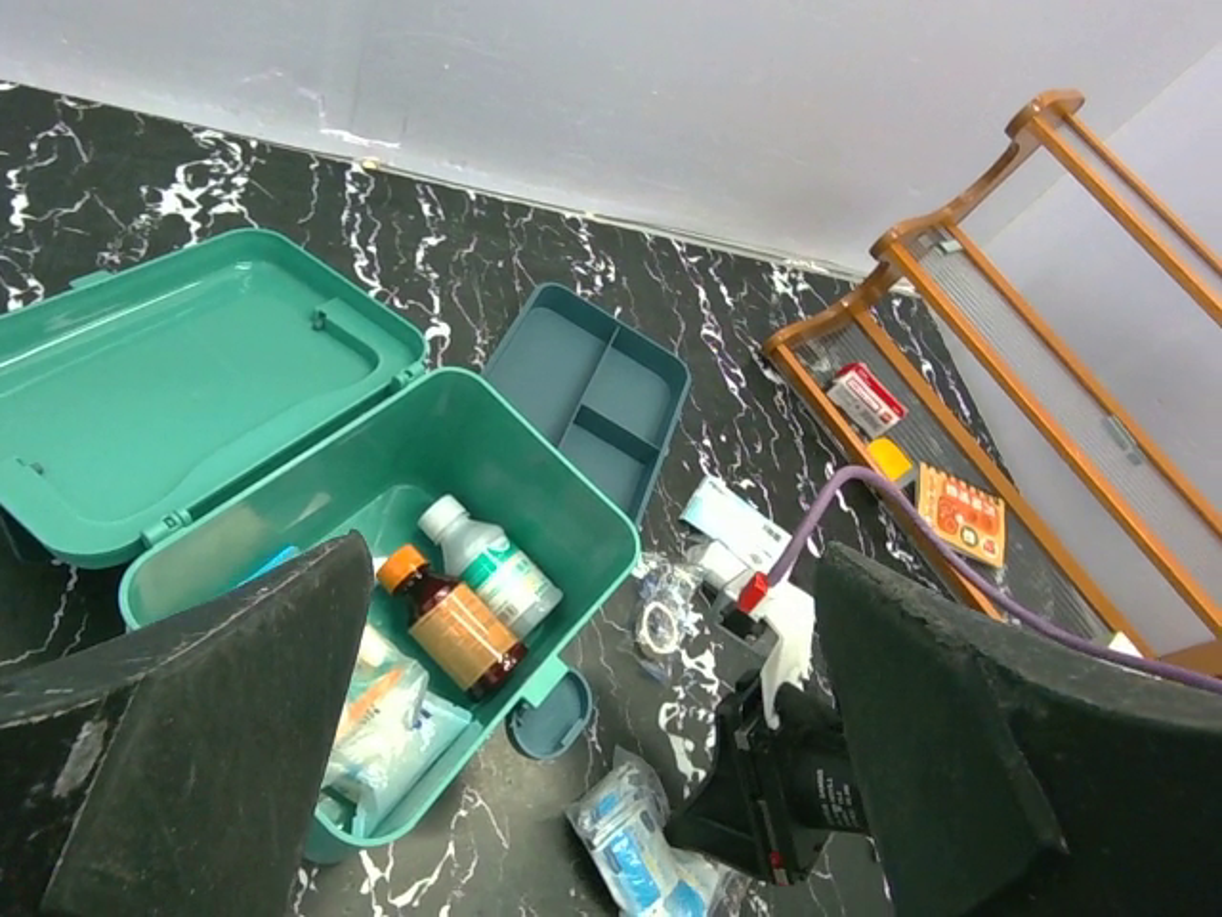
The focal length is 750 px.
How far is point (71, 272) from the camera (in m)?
0.488
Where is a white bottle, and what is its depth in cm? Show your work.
Pixel: (478, 553)
Opposite edges: (430, 507), (541, 617)
Size in the image = sqrt((541 - 430)**2 + (617 - 507)**2) = 156 px
True size ~ 9.8 cm
Depth = focal length * true size / size in the image = 750 * 9.8 / 156 = 47.1 cm
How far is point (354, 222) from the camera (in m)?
0.620
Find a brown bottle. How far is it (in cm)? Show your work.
Pixel: (455, 629)
Opposite edges: (420, 645), (475, 592)
Size in the image = sqrt((475 - 420)**2 + (645 - 592)**2) = 76 px
True size ~ 4.3 cm
Depth = focal length * true size / size in the image = 750 * 4.3 / 76 = 42.4 cm
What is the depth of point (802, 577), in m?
0.629
